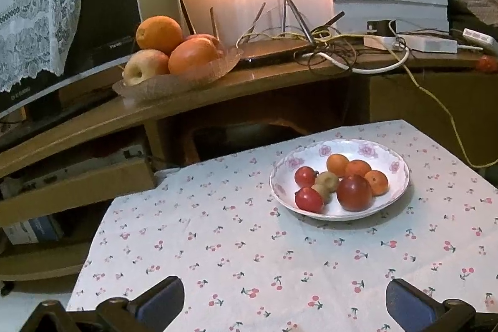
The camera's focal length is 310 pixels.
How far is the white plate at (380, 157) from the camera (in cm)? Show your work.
Actual size ≈ 18.0 cm
Opposite edges: (270, 179), (409, 179)
Apparent size = 409 − 270 = 139 px
Distance = focal length × actual size ÷ apparent size = 310 × 18.0 ÷ 139 = 40.1 cm
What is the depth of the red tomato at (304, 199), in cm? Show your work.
Actual size ≈ 3.2 cm
Opposite edges: (295, 199), (322, 199)
Apparent size = 322 − 295 = 27 px
Distance = focal length × actual size ÷ apparent size = 310 × 3.2 ÷ 27 = 36.7 cm
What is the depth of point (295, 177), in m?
0.419
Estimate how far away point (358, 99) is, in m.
0.585
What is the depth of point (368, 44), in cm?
71.8
